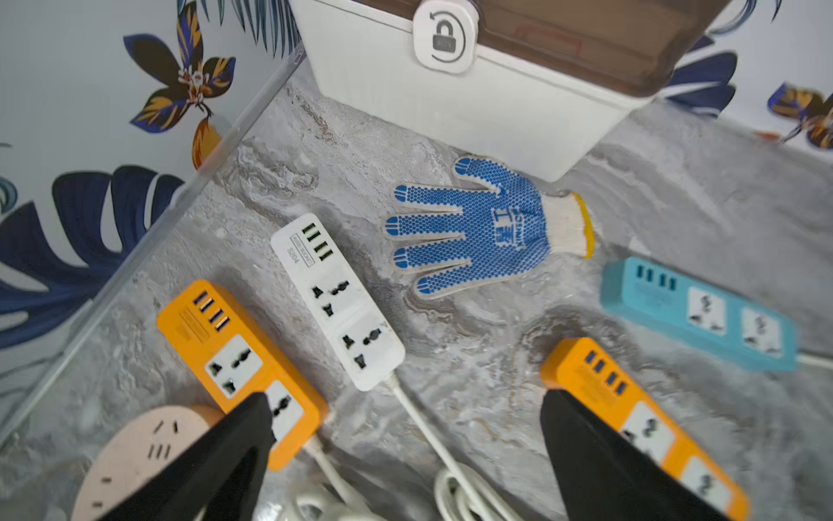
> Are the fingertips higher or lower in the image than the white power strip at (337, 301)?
lower
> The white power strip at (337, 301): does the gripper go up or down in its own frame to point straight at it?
down
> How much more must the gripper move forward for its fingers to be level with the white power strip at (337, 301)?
0.147 m
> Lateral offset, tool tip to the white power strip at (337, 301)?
0.065 m to the left
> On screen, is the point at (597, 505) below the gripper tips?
yes
